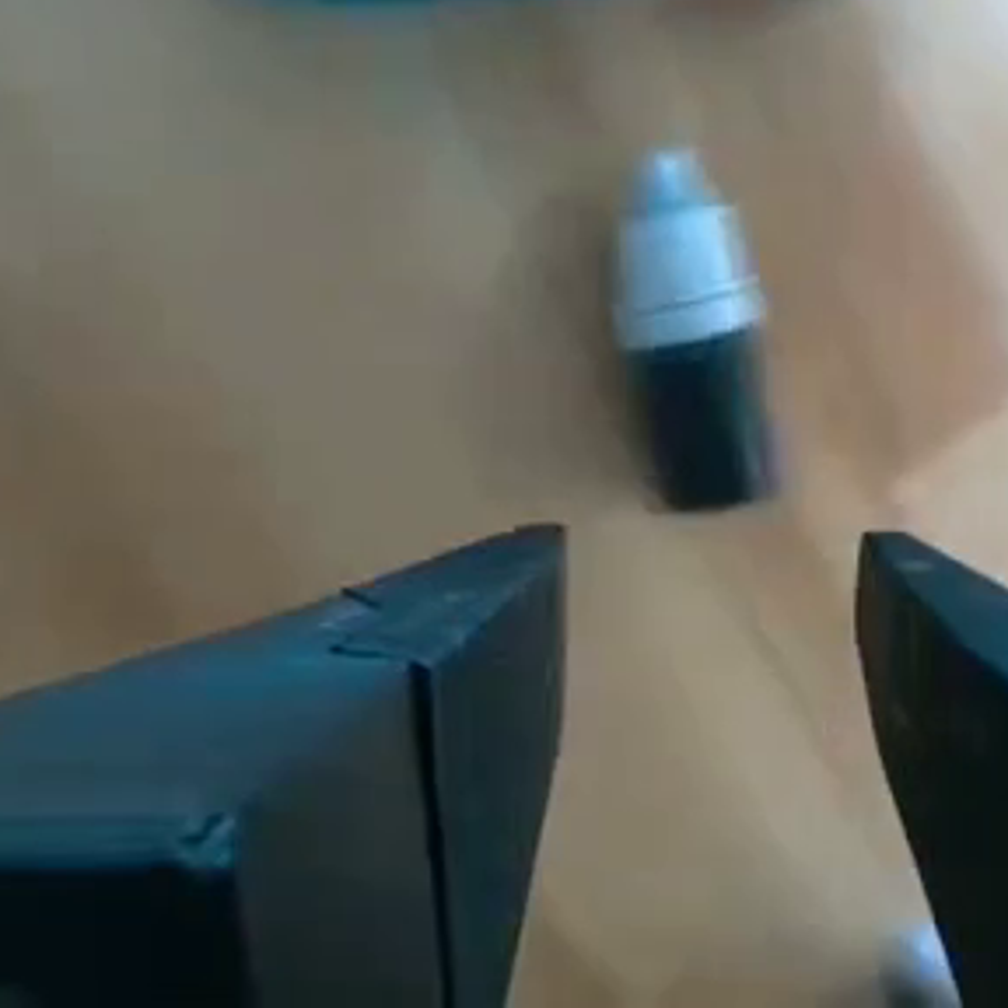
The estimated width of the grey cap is 1.9cm.
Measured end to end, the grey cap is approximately 2.9cm.
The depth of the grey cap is 16.8cm.
